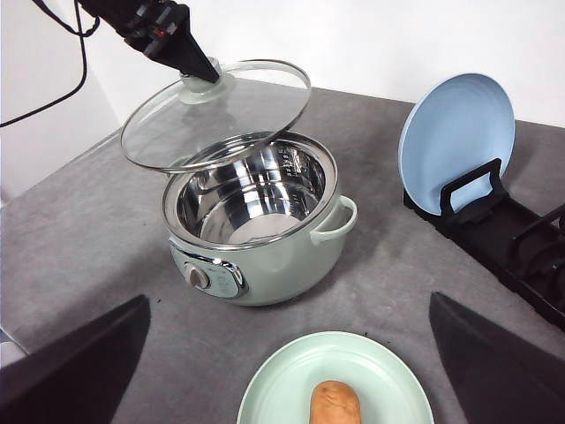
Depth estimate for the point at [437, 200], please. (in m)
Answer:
0.587 metres
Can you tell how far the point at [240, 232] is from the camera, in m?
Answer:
0.622 metres
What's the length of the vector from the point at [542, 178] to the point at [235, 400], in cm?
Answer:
56.0 centimetres
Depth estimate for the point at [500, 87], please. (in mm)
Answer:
550 millimetres
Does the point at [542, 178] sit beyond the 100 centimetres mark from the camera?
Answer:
no
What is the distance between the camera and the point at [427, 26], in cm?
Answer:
74.5 centimetres
